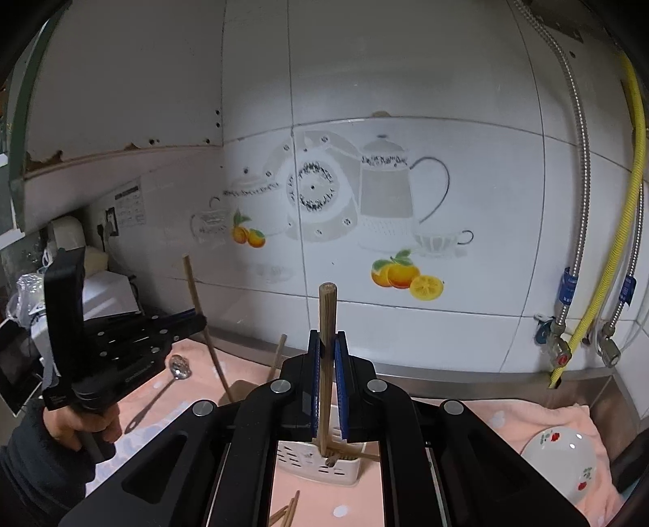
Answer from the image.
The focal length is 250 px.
* **dist point column 222, row 134 to point column 358, row 209 (millimetres):** 246
* **point column 358, row 209 observed depth (millimetres):** 305
* **d(point column 370, row 314, point column 396, row 308) (millimetres):** 40
* **point column 396, row 308 camera distance (millimetres):** 341
